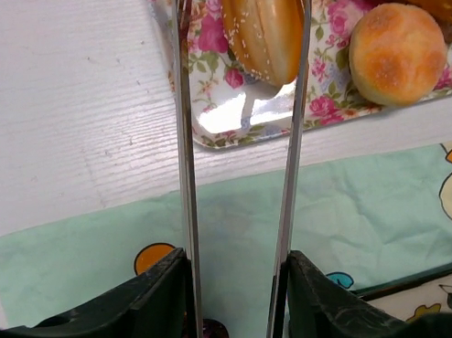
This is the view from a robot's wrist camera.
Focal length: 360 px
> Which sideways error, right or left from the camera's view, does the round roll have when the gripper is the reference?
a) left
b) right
b
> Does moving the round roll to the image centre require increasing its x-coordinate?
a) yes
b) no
b
